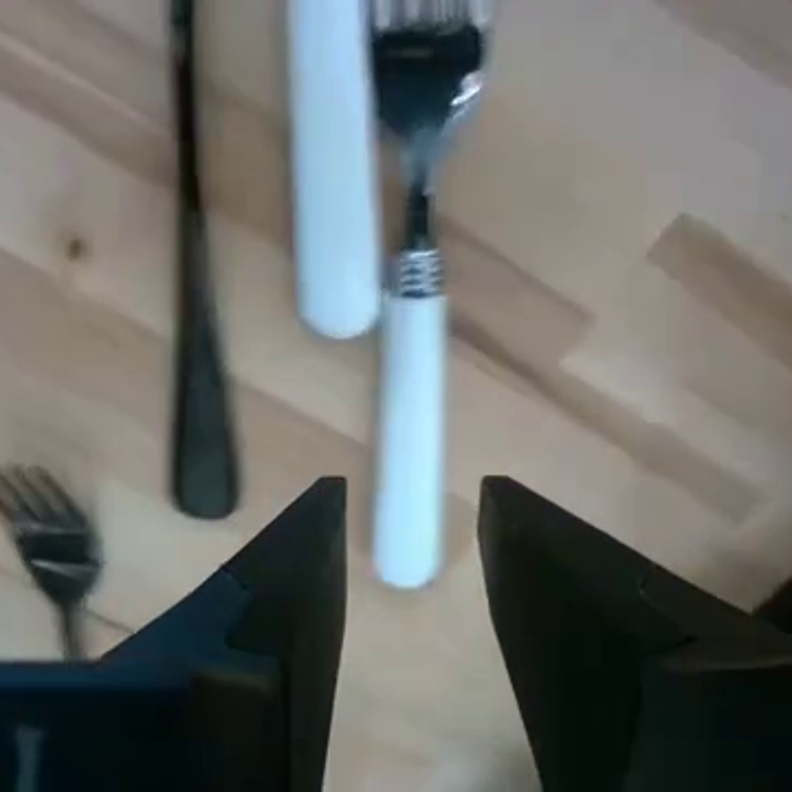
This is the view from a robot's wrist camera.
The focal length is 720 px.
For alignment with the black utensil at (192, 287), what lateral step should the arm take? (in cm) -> Left 5.0 cm.
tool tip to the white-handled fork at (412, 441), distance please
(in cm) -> 6.7 cm.
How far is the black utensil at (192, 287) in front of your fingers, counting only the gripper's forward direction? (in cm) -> 6.8 cm.
